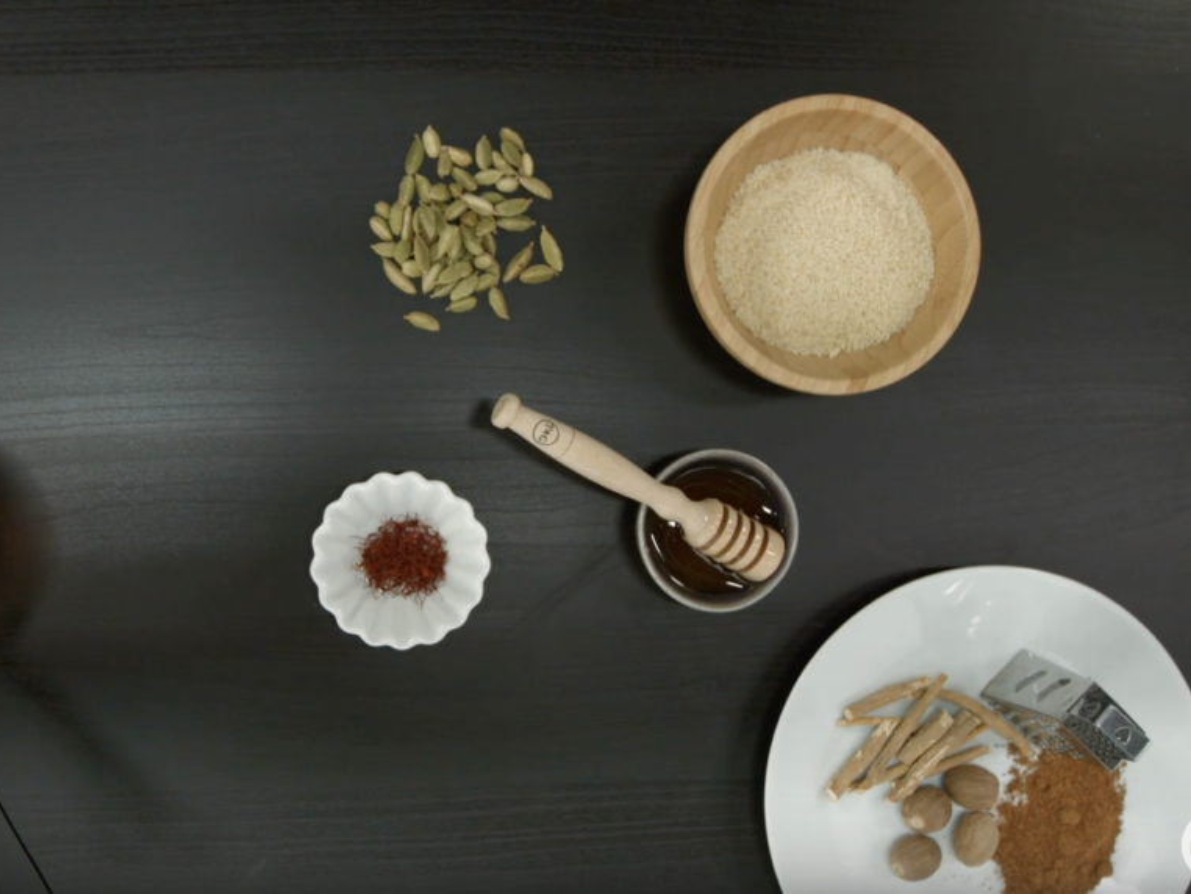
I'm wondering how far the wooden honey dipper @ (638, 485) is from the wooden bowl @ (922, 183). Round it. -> 8 in
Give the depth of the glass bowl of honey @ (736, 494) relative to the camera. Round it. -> 21 in
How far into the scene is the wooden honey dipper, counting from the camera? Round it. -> 19 in
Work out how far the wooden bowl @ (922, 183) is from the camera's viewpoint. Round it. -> 20 in
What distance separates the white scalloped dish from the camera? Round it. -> 20 in
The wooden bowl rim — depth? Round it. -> 19 in
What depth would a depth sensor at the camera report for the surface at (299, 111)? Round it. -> 21 in
